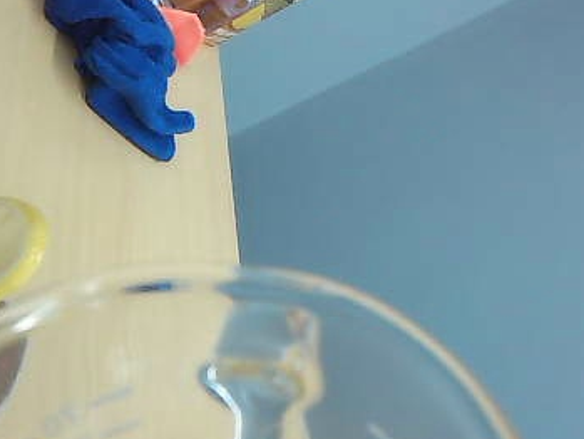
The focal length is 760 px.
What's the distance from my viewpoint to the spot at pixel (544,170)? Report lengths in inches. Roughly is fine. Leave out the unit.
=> 75
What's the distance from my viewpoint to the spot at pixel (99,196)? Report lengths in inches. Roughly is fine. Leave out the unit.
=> 22
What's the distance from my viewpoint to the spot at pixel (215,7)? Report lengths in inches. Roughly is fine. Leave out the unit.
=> 32
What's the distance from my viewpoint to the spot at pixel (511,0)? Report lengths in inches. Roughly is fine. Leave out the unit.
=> 89
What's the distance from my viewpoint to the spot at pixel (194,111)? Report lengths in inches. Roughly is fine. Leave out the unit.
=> 31
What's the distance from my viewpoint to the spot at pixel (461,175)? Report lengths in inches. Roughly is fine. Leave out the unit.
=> 79
